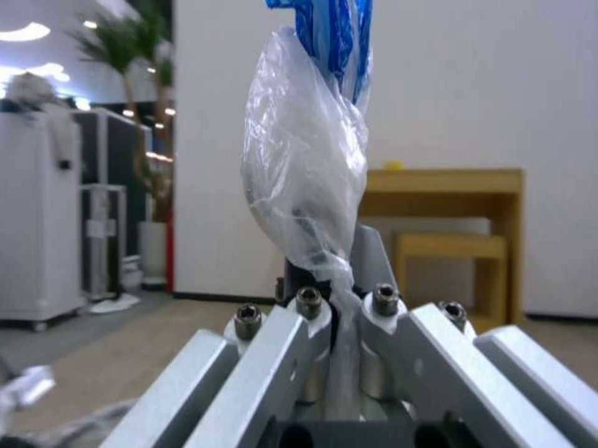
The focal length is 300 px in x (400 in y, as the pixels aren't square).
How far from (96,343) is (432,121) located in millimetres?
2456

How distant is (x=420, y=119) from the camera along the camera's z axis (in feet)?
7.327

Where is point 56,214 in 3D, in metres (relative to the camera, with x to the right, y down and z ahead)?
(-1.620, -0.045, 2.004)

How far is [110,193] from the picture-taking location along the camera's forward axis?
8.350 feet

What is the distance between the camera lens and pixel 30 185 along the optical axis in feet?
6.253

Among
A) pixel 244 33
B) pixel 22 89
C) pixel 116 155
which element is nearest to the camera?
pixel 22 89

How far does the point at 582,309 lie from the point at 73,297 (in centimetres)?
354.4

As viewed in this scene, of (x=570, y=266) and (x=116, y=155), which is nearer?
(x=570, y=266)

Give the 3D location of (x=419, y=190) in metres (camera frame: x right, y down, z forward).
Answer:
(0.731, -0.154, 1.871)

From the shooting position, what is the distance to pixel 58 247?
2.016 metres

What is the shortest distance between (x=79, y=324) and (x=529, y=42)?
3401mm

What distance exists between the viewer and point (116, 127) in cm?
297.5

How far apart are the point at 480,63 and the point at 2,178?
3250mm

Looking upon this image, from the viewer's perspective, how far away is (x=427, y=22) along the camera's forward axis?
2194 millimetres

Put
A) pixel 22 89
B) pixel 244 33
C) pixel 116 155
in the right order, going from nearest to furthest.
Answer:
pixel 22 89
pixel 244 33
pixel 116 155

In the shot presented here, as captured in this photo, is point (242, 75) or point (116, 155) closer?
point (242, 75)

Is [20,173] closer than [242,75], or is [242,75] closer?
[20,173]

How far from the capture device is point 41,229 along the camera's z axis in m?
1.908

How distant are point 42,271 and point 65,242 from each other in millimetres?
203

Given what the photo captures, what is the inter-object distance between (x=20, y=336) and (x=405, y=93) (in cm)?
281.5

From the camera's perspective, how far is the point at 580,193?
2.083 m

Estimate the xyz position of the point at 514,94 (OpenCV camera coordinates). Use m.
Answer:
(1.497, -0.684, 2.127)

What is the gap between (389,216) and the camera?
2272 millimetres
